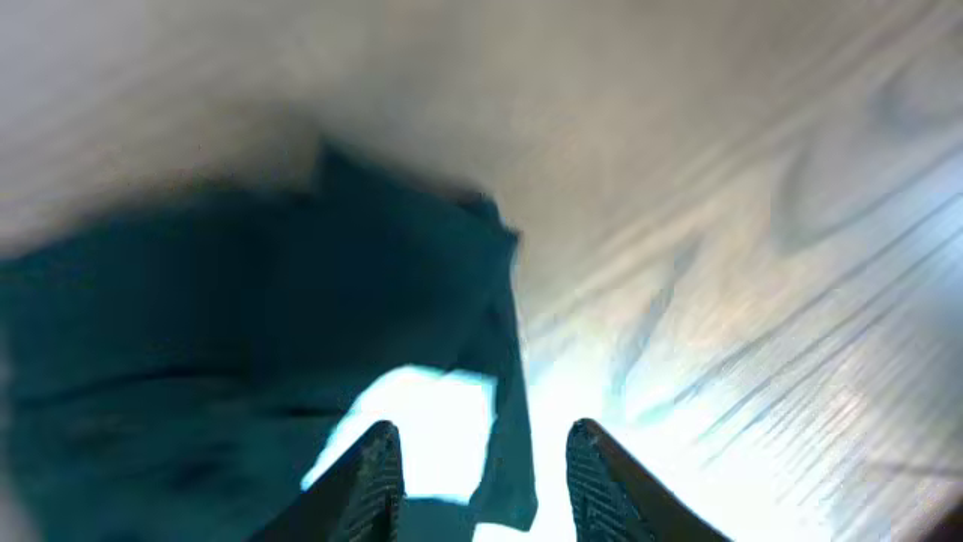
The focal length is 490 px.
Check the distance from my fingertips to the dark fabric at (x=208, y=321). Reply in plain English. Measured at the fingertips, my distance to the dark fabric at (x=208, y=321) is 18.7 cm.
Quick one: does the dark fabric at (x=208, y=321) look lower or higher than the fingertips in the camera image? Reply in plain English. In the camera image, the dark fabric at (x=208, y=321) appears higher than the fingertips.
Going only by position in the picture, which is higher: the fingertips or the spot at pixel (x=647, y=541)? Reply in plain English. In the picture, the fingertips appear higher than the spot at pixel (x=647, y=541).
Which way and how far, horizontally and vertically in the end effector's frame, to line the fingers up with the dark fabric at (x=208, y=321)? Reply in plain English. The in-plane displacement from the gripper axis to the dark fabric at (x=208, y=321) amounts to 13.1 cm left and 5.0 cm down.
